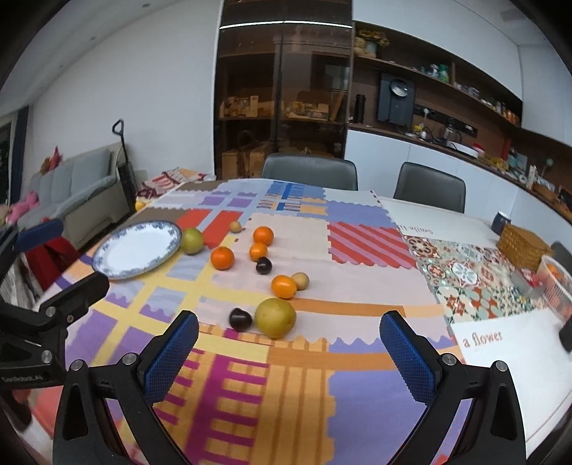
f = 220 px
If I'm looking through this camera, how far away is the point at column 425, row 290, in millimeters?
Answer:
330 mm
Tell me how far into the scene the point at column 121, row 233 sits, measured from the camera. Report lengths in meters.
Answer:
0.414 m
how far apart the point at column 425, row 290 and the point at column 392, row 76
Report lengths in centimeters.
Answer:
155.6 cm
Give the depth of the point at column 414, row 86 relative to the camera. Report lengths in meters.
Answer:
1.076 m
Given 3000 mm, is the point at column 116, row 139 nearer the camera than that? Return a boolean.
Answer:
True
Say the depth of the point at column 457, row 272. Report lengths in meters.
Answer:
0.382 m
